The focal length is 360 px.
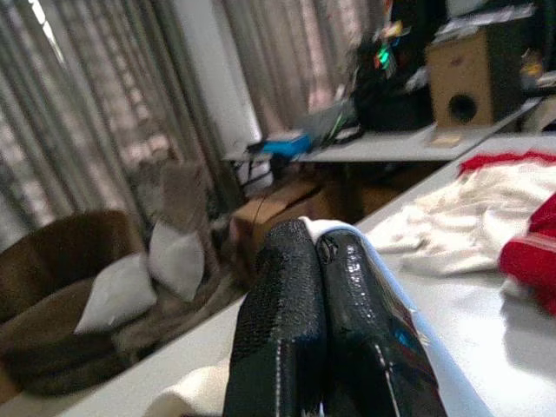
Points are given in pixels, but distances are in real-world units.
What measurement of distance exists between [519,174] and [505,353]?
15.51 inches

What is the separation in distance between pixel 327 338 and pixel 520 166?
78.8 centimetres

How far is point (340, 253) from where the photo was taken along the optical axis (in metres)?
0.074

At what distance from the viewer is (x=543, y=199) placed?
55.8cm

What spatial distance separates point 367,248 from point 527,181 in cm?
68.4

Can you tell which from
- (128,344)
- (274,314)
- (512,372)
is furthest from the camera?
(128,344)

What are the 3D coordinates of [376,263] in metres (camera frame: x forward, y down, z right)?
(0.073, 0.012, 0.020)

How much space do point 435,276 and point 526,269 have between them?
15.1cm

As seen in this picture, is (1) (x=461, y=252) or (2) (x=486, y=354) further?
(1) (x=461, y=252)

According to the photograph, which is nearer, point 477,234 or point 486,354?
point 486,354

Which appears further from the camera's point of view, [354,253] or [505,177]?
[505,177]

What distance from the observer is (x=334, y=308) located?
6.3 centimetres

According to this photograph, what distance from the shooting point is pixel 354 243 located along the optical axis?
77 millimetres

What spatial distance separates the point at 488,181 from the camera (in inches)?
27.95

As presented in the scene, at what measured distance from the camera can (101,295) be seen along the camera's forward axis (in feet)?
3.637

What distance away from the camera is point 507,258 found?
0.446 metres

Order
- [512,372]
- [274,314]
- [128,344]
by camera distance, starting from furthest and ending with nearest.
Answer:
[128,344]
[512,372]
[274,314]

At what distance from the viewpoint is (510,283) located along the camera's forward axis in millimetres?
475

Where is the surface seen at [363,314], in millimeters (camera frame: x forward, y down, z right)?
(60, 18, 14)

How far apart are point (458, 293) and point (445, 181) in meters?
0.411

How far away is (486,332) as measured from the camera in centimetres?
44.8

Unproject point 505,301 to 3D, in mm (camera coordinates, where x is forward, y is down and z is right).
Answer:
(483, 129, 308)
